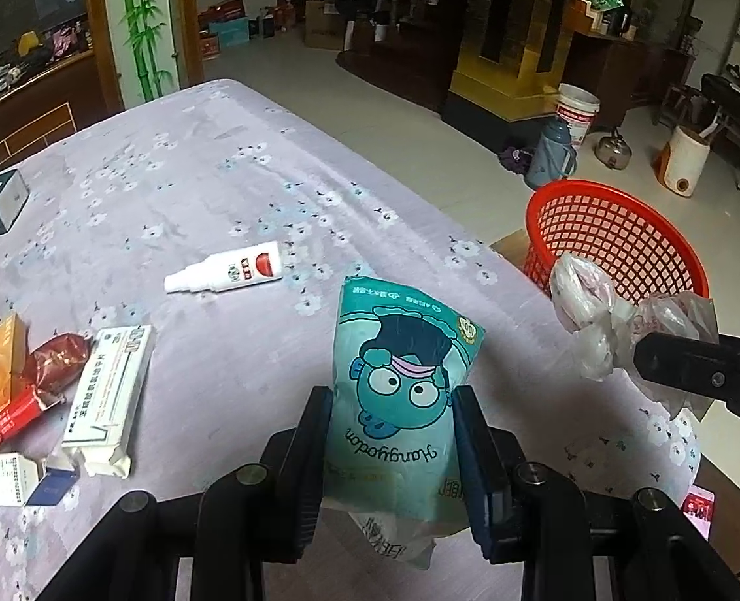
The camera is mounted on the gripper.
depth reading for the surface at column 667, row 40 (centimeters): 276.3
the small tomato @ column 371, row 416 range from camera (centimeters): Not in the image
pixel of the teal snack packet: column 402, row 381
